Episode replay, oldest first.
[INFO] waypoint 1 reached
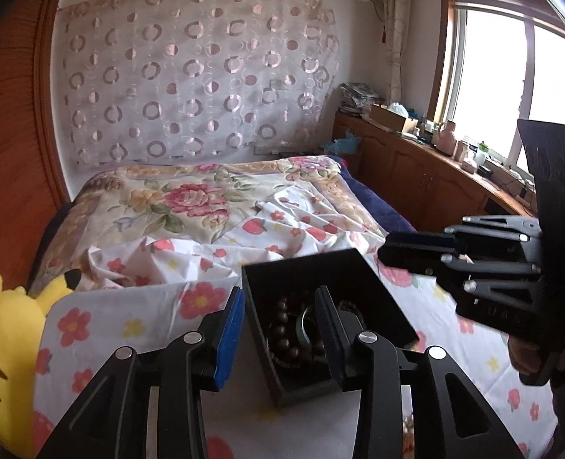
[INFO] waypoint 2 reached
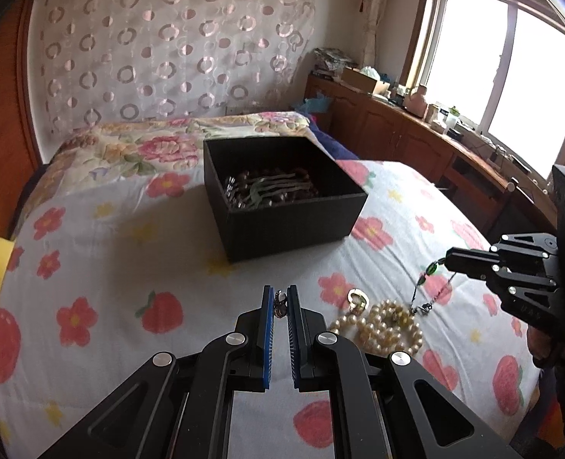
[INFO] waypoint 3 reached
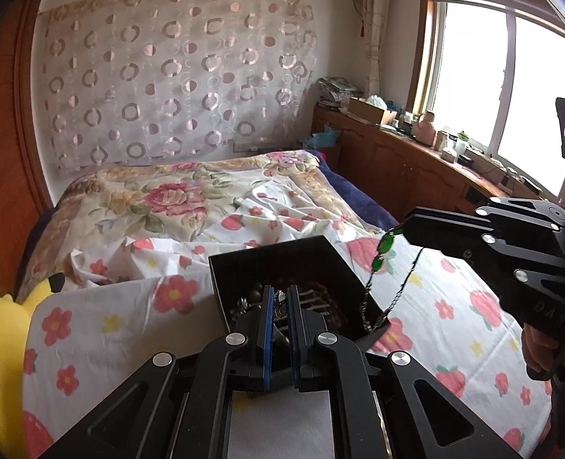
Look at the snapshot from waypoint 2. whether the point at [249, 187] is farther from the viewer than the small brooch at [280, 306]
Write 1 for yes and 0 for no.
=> 1
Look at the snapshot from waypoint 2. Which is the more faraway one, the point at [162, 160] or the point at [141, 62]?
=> the point at [141, 62]
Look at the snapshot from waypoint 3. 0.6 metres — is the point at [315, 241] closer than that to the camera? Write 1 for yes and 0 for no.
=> 1
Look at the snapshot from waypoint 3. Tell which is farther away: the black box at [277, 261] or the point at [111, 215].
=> the point at [111, 215]
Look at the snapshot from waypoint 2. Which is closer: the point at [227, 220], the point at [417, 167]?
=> the point at [227, 220]
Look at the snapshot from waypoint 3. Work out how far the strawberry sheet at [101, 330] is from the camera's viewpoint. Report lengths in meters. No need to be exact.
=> about 0.18 metres
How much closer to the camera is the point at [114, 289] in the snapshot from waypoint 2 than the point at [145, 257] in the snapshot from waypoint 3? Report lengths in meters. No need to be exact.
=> 0.35 metres
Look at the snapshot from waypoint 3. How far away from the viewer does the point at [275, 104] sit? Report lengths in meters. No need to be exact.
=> about 1.82 metres
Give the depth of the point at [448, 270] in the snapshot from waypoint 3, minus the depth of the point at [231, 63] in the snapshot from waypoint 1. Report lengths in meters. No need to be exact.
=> -1.12 metres
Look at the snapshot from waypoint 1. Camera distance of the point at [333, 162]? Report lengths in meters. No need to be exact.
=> about 1.29 metres
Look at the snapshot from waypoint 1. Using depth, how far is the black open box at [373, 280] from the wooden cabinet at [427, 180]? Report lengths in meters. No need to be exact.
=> about 1.38 metres
